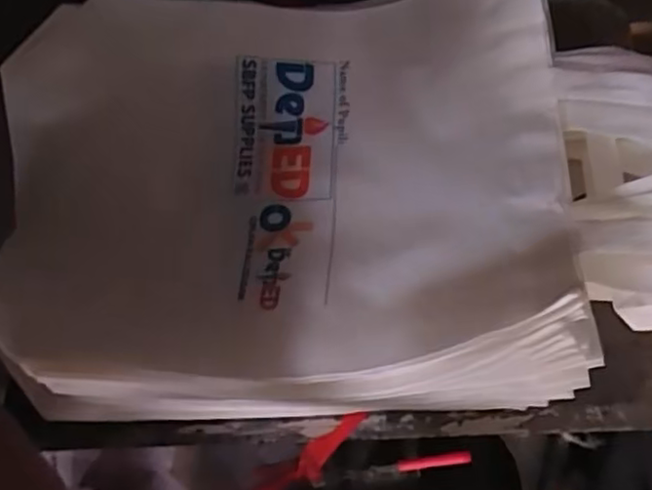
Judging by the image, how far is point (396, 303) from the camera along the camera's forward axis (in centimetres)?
46.1

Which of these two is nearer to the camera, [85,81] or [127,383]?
[127,383]

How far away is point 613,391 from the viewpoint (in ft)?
1.714

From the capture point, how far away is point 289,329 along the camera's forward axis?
466 mm

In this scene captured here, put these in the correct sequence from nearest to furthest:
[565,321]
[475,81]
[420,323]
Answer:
1. [565,321]
2. [420,323]
3. [475,81]

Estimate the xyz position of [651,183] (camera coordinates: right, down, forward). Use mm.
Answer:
(249, -47, 473)

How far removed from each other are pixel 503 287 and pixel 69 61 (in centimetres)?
37.7

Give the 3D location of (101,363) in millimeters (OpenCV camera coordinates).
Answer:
(-149, 78, 463)

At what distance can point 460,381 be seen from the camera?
1.477 feet

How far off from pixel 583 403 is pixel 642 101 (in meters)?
0.246

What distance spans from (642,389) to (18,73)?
55.7 cm

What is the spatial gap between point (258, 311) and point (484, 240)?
0.173 metres

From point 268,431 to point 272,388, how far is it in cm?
8.8

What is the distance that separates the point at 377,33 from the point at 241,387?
0.994 ft

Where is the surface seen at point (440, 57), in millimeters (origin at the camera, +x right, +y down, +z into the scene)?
(93, -153, 512)

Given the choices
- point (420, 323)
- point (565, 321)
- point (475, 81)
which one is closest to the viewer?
point (565, 321)

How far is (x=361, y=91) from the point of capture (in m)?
0.546

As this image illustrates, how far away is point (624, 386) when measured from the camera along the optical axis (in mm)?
522

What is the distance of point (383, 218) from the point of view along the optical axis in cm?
50.3

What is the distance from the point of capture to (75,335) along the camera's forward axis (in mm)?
480

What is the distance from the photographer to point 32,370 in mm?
455

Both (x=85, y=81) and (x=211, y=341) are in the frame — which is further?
(x=85, y=81)
